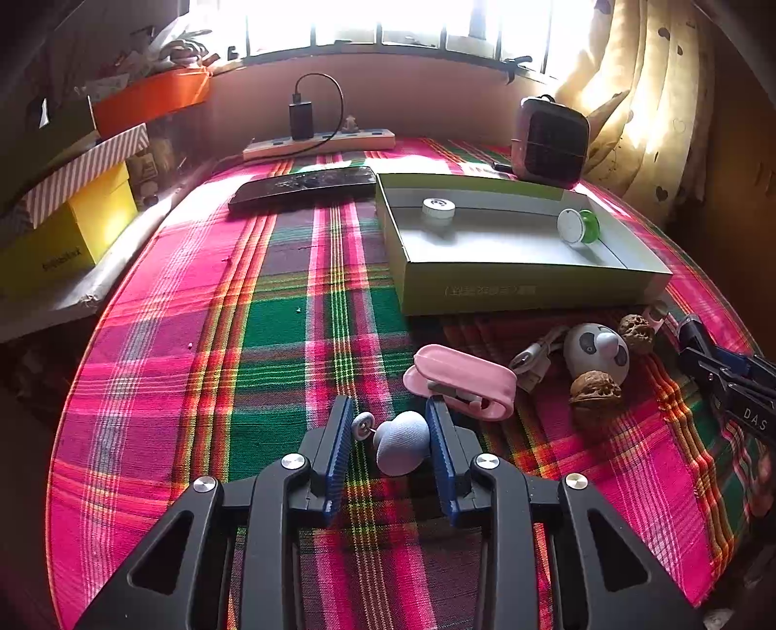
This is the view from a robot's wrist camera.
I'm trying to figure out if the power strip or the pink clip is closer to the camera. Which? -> I'd say the pink clip.
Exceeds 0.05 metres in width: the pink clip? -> nope
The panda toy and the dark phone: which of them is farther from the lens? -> The dark phone is the farther one.
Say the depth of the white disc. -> It's about 0.115 metres away.
